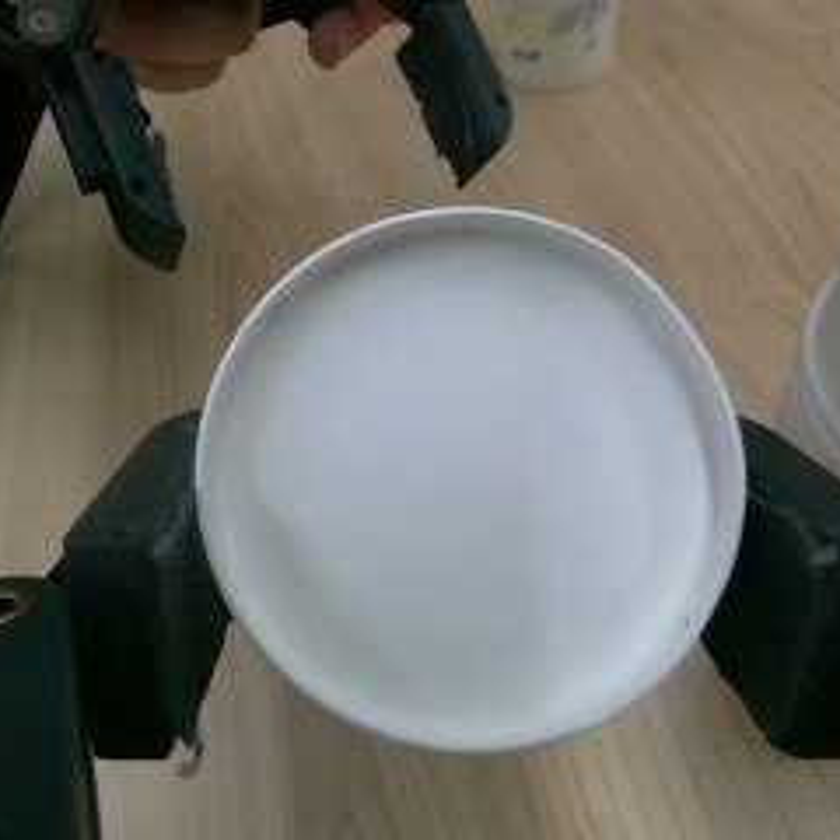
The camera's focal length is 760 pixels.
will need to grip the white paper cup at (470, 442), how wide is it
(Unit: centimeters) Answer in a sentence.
A gripper closing on the white paper cup at (470, 442) needs an opening of about 5.3 cm.

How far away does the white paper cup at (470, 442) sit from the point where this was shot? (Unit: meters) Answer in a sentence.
The white paper cup at (470, 442) sits 0.078 m from the camera.

